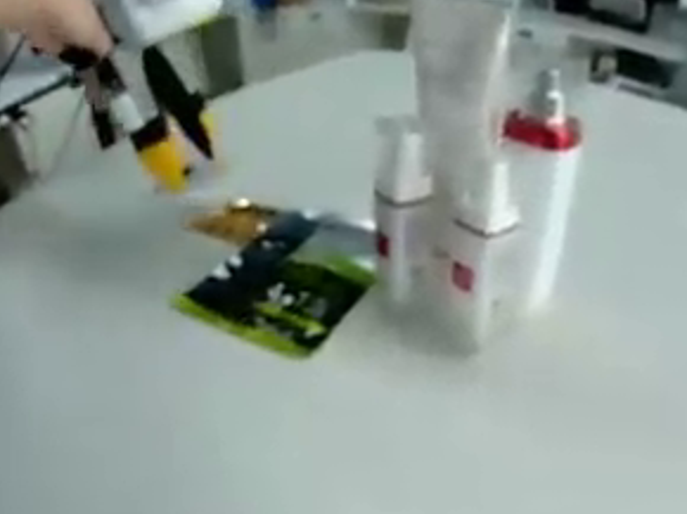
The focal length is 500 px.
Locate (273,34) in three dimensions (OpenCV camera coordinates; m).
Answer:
(-0.390, -1.325, 2.733)

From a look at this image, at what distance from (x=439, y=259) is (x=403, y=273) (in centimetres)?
2.6

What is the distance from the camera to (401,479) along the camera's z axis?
21.2 cm

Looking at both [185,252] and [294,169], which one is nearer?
[185,252]

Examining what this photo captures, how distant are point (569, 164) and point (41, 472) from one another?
0.328m

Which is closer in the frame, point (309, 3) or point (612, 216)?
point (612, 216)

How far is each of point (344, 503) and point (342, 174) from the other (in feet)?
1.180

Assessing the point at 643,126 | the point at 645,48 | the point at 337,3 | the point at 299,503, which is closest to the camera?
the point at 299,503

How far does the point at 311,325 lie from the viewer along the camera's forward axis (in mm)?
305

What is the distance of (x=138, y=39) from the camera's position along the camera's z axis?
328 mm

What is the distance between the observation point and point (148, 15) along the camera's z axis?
1.040ft

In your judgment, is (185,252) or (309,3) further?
(309,3)

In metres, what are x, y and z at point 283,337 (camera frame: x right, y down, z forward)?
(-0.036, 0.048, 0.298)

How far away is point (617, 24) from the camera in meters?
2.691

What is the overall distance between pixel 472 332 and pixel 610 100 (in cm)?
76.3

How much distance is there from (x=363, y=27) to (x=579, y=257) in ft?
8.476

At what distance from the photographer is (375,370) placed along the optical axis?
0.272m

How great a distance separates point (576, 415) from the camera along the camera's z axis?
0.774 feet

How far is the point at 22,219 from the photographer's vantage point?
1.651 ft

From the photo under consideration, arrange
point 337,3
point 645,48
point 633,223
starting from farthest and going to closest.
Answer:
point 337,3 → point 645,48 → point 633,223

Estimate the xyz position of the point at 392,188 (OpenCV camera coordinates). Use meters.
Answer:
(0.026, -0.037, 0.266)

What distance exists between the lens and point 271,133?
0.636 metres

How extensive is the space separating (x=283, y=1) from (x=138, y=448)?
309.7 centimetres
